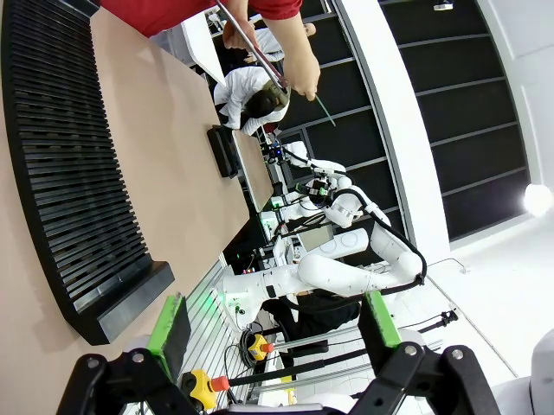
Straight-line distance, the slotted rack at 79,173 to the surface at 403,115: 5.0 m.
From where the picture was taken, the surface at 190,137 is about 0.8 m away.
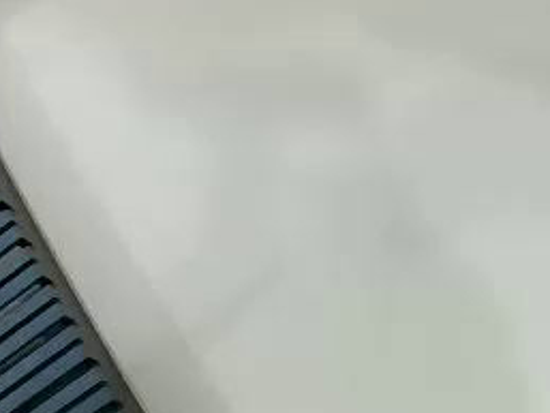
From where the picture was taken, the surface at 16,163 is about 0.3 m away.
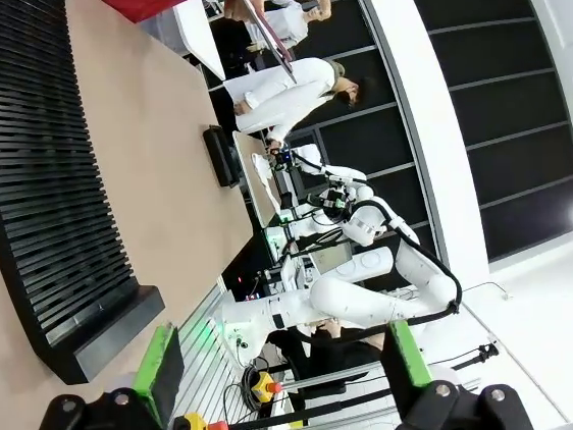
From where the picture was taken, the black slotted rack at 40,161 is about 0.3 m away.
